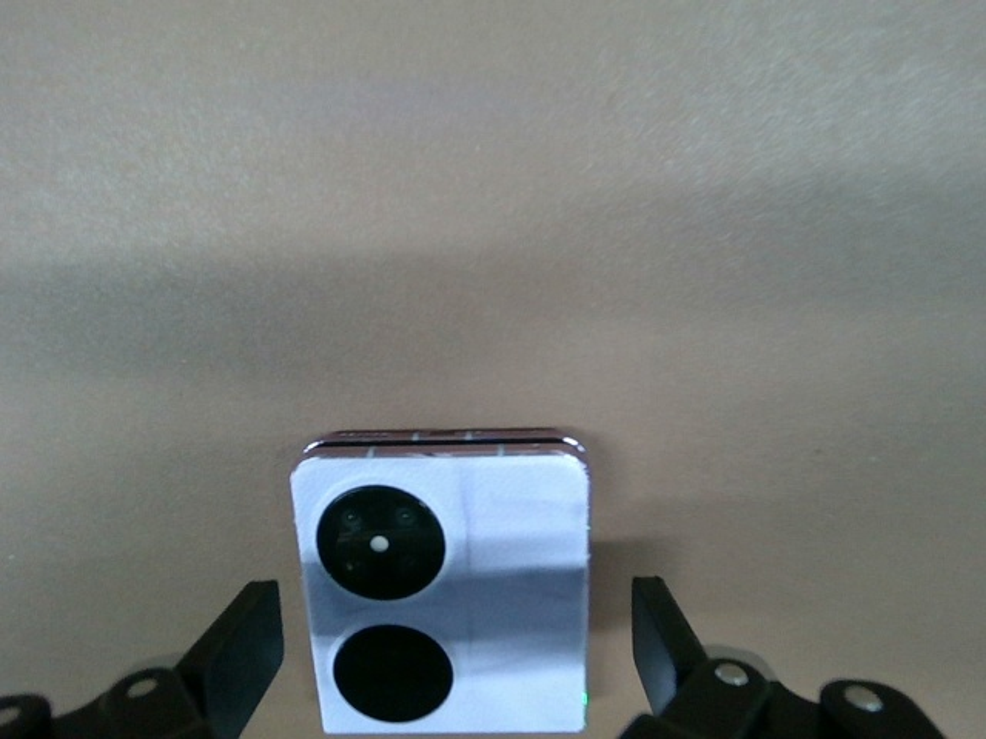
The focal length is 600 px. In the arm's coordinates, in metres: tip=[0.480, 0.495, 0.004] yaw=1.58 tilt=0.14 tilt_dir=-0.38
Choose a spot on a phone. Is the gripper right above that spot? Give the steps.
Phone: pixel (442, 593)
Going straight down, the gripper lands at: (457, 588)
Gap right in the image ≈ -0.001 m
Gap up in the image ≈ 0.009 m
Image right, in the arm's axes = (cos(yaw), sin(yaw)) = (cos(1.58), sin(1.58)) = (-0.009, 1.000)
Image up, in the arm's axes = (-sin(yaw), cos(yaw)) = (-1.000, -0.009)
Move = gap right × image right + gap up × image up = -0.001 × (-0.009, 1.000) + 0.009 × (-1.000, -0.009) = (-0.009, -0.001) m
Target = tip + move = (0.480, 0.495) + (-0.009, -0.001) = (0.471, 0.494) m
Length of the move = √((-0.009)² + (-0.001)²) = 0.009 m
Lined up (within 0.02 m)? 0.009 < 0.02, so yes
